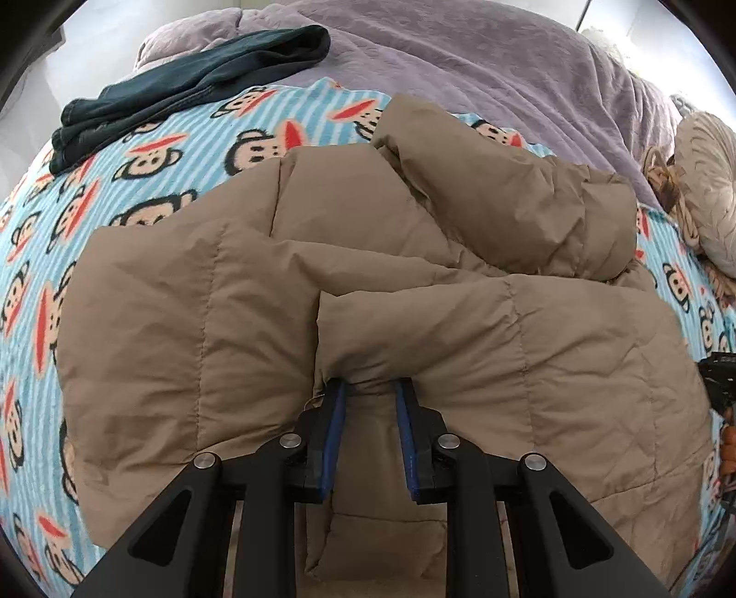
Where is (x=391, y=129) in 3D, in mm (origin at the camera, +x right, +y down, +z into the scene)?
(13, -112, 146)

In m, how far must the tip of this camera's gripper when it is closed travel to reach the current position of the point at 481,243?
0.098

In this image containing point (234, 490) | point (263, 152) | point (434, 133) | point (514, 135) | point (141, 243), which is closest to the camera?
point (234, 490)

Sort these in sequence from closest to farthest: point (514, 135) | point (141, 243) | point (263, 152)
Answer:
point (141, 243)
point (263, 152)
point (514, 135)

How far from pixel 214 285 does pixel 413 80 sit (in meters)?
0.402

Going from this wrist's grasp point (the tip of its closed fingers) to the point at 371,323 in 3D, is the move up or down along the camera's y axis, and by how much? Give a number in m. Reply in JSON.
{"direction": "up", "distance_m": 0.031}

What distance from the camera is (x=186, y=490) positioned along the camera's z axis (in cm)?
5.1

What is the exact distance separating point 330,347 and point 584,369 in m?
0.112

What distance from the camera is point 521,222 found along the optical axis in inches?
5.36

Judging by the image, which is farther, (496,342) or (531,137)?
(531,137)

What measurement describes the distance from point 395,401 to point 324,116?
250 mm

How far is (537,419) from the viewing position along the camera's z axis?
10.0 centimetres

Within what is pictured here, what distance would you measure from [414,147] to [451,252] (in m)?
0.064

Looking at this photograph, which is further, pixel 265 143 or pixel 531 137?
pixel 531 137

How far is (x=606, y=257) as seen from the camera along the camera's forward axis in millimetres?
152

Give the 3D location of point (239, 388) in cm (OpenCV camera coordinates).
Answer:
(-4.5, 2.6, 8.8)

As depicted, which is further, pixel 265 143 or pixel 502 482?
pixel 265 143

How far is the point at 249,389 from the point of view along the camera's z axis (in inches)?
3.54

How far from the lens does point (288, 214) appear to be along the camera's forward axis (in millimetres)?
119

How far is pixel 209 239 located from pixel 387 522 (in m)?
0.130

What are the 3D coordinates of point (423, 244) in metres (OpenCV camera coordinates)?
(0.026, -0.033, 0.131)

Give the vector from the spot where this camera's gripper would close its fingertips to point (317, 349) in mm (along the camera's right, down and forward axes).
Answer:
(-20, -21, -26)

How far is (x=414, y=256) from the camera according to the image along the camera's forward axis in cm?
12.7

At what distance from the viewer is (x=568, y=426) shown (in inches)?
3.71

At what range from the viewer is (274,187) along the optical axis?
12.3 cm

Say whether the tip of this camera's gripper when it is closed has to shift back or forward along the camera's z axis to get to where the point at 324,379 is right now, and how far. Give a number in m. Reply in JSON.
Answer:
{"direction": "back", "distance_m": 0.026}

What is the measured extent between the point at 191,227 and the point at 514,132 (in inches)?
14.10
